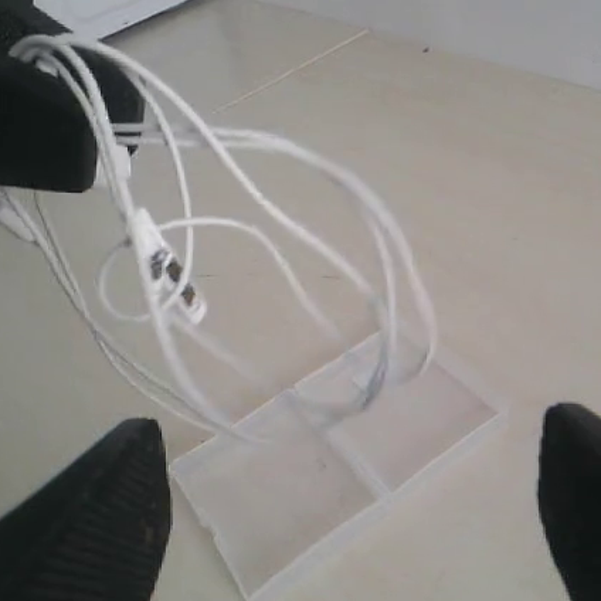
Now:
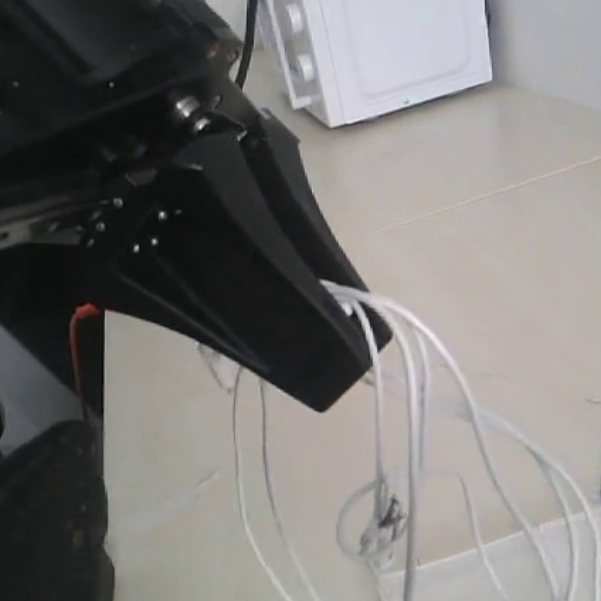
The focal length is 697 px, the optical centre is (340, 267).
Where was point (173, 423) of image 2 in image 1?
out of view
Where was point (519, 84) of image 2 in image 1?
out of view
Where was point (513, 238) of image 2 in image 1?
[249, 147]
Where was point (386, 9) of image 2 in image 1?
out of view
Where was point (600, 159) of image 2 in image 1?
[315, 60]
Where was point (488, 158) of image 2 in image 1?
[216, 71]
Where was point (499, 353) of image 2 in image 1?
[249, 254]
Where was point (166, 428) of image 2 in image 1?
out of view
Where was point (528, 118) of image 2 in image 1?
[247, 26]
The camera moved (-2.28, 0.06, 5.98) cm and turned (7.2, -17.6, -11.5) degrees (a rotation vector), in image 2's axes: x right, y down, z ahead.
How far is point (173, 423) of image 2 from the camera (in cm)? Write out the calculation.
Same point in image 1: out of view, so can't triangulate
Depth ≈ 58.6 cm
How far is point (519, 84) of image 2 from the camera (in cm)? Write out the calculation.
Same point in image 1: out of view, so can't triangulate
Depth ≈ 120.2 cm
